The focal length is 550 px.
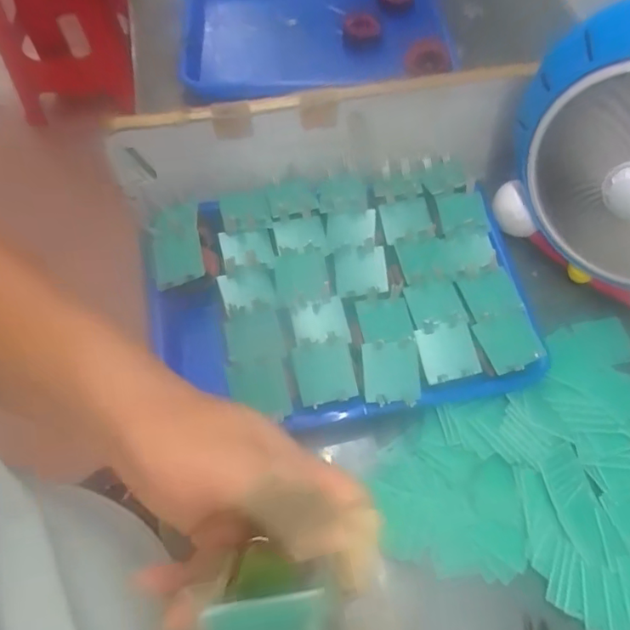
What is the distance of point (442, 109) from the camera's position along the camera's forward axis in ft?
1.707

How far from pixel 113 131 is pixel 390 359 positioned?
1.022 feet

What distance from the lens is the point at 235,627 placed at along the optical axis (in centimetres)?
21.4

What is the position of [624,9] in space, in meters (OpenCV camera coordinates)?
(0.216, -0.211, 0.377)

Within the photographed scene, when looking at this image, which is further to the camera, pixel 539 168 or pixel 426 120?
pixel 426 120

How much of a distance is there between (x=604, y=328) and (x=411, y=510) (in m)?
0.262

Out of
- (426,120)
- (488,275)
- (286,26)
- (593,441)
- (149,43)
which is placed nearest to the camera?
(593,441)

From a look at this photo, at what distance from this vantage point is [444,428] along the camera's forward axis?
435 mm

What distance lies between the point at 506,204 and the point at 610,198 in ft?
0.350

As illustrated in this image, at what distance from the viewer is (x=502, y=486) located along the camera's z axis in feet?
1.362

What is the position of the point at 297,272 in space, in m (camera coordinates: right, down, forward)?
(-0.015, -0.038, 0.502)

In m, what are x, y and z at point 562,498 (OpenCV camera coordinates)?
(0.191, 0.142, 0.406)

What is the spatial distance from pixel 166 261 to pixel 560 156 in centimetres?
34.7

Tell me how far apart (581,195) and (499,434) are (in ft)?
0.733

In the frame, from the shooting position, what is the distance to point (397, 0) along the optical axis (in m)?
0.785

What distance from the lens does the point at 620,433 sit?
43.8cm

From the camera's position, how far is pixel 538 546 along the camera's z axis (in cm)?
39.3

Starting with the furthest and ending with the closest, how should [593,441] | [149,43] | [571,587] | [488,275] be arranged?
[149,43]
[488,275]
[593,441]
[571,587]

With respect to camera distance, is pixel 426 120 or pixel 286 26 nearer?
pixel 426 120

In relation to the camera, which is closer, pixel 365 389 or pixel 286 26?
pixel 365 389

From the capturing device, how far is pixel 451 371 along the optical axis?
43.8 centimetres

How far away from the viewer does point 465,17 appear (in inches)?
37.67

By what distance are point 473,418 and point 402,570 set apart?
0.425 ft
